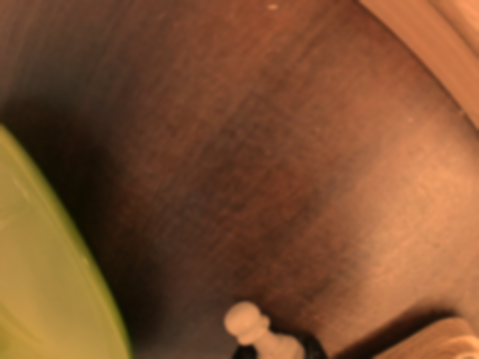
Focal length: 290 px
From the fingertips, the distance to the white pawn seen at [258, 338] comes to 18mm.
